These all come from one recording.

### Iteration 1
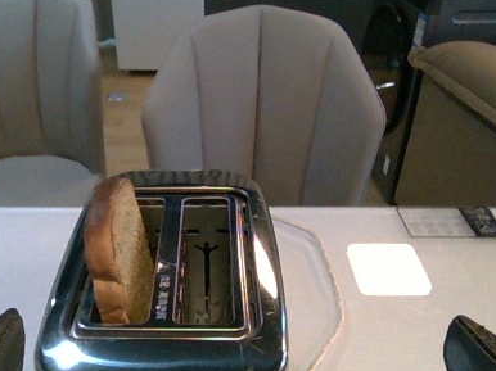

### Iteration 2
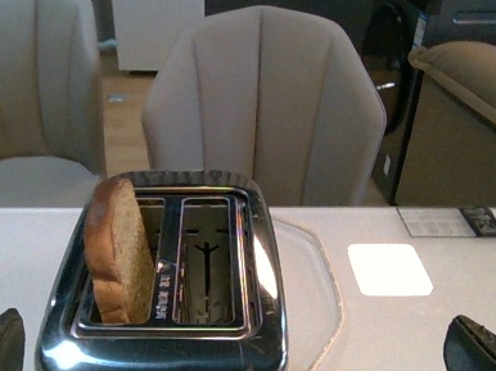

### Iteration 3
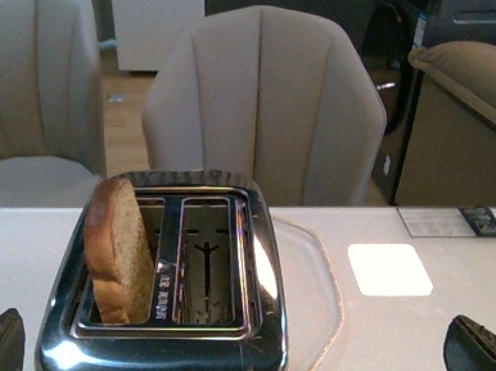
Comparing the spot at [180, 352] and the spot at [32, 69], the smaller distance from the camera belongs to the spot at [180, 352].
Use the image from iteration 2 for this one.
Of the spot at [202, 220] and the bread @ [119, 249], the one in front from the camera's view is the bread @ [119, 249].
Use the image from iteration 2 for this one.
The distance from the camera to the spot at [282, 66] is 111.4 centimeters.
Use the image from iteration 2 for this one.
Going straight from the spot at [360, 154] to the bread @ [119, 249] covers 83.2 centimeters.
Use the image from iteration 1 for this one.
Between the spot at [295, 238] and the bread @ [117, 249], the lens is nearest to the bread @ [117, 249].
